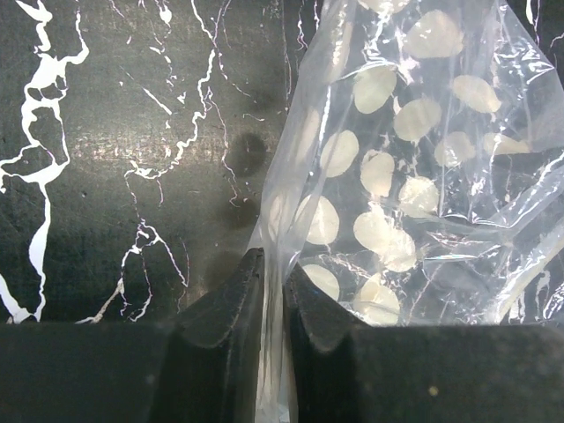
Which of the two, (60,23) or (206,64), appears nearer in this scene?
(60,23)

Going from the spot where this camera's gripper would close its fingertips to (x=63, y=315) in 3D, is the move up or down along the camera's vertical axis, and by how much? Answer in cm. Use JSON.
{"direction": "down", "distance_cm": 2.9}

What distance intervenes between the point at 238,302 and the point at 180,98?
13.6 centimetres

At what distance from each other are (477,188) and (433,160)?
3.8 cm

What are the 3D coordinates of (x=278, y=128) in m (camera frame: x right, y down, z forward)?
(-0.002, -0.048, 0.222)

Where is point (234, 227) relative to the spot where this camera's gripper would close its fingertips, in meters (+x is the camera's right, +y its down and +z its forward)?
(-0.021, -0.010, 0.061)

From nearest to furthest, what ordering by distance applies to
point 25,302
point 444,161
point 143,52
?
point 25,302, point 143,52, point 444,161

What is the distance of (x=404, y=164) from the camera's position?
0.26 meters

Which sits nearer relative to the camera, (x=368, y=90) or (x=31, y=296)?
(x=31, y=296)

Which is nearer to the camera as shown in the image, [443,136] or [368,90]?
[368,90]

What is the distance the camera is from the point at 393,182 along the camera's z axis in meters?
0.26

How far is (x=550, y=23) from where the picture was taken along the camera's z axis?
0.35 metres

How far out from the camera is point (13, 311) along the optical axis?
0.535ft

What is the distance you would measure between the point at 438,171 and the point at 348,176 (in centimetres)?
7.5

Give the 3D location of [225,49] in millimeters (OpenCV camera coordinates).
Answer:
(-31, -88, 207)

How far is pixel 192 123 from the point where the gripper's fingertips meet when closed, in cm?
9.2

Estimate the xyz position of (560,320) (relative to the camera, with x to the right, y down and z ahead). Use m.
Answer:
(0.235, 0.092, 0.320)

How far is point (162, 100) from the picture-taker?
0.630 ft

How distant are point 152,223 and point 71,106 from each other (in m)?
0.07

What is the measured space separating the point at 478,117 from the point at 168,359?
311mm

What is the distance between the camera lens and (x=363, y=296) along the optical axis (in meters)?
0.23

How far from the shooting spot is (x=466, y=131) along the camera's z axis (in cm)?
28.5

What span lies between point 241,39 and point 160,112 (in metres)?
0.06

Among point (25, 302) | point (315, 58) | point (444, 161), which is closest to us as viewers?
point (25, 302)

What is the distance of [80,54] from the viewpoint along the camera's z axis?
6.89 inches

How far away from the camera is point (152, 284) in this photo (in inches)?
7.48

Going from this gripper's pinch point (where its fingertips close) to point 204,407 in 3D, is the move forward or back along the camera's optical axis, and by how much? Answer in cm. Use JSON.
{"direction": "back", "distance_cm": 9.0}
